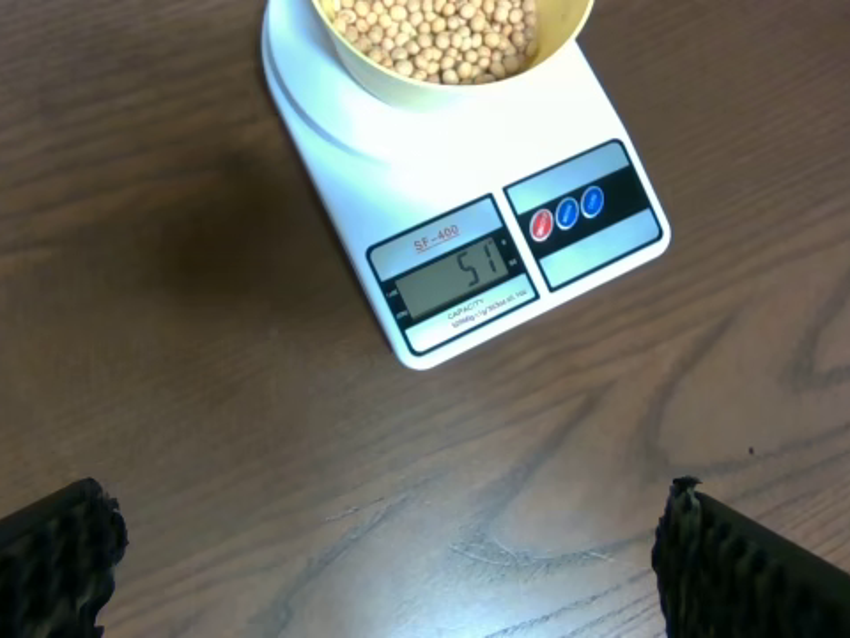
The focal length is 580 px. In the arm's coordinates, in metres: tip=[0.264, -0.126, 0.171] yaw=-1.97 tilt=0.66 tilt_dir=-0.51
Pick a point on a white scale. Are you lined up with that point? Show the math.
White scale: at (355, 144)
Spot straight below the gripper: (362, 468)
Gap right in the image ≈ -0.007 m
Gap up in the image ≈ 0.146 m
Image right, in the arm's axes = (cos(yaw), sin(yaw)) = (cos(-1.97), sin(-1.97)) = (-0.389, -0.921)
Image up, in the arm's axes = (-sin(yaw), cos(yaw)) = (0.921, -0.389)
Move = gap right × image right + gap up × image up = -0.007 × (-0.389, -0.921) + 0.146 × (0.921, -0.389) = (0.137, -0.050) m
Goal = tip + move = (0.264, -0.126) + (0.137, -0.050) = (0.401, -0.176) m
Length of the move = √(0.137² + (-0.050)²) = 0.146 m
Lined up (within 0.02 m)? 0.146 ≥ 0.02, so no
